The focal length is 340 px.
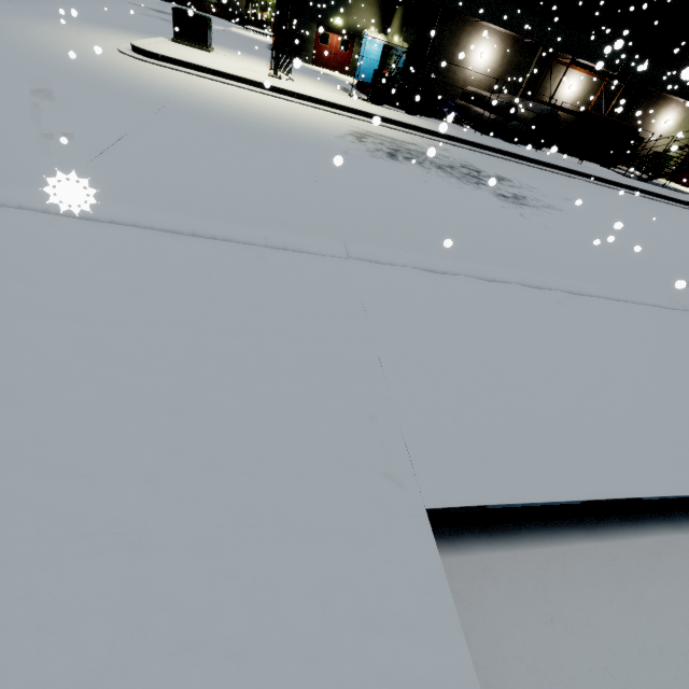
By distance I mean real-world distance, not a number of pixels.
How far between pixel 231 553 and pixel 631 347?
4.15 meters

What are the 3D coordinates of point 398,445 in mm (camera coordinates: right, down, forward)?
(307, 568, 1944)

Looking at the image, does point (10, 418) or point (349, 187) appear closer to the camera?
point (10, 418)

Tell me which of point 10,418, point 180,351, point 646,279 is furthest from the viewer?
point 646,279

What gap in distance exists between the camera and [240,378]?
6.66 ft

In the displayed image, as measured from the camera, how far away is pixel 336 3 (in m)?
24.5

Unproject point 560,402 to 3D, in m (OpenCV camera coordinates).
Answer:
(1.63, 0.43, 2.60)

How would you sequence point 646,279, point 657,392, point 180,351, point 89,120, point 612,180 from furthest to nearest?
point 612,180
point 646,279
point 89,120
point 657,392
point 180,351

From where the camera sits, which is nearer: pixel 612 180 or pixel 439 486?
pixel 439 486

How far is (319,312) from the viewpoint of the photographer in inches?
106

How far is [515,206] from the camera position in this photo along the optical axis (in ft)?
27.3

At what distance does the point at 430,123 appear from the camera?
15.0 meters

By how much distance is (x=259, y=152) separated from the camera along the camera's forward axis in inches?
254

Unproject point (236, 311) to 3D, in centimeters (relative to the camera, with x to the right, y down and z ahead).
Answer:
(-78, -24, 247)

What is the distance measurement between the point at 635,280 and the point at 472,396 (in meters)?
6.07

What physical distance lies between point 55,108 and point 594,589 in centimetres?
878

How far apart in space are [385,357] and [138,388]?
5.06ft

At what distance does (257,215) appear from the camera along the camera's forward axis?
14.2ft

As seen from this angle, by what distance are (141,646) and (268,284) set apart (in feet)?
7.33

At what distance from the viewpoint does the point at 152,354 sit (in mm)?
1990

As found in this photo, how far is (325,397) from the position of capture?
2.08 metres

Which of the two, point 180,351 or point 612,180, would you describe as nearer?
point 180,351

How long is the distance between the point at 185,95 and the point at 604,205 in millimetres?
13282
